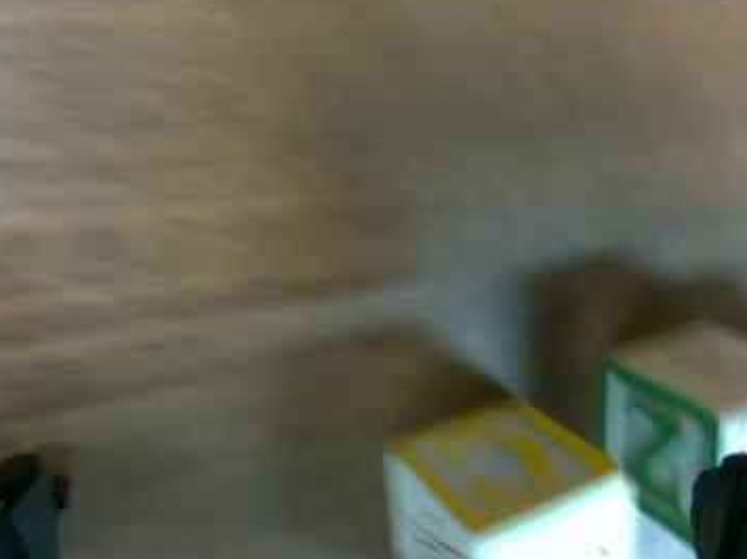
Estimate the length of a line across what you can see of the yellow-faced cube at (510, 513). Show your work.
Physical span ≈ 4.2 cm
Endpoints: (390, 513), (634, 513)
Span in the image = 634 - 390 = 244 px
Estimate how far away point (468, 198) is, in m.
0.120
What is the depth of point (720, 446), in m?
0.114
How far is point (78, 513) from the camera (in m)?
0.102
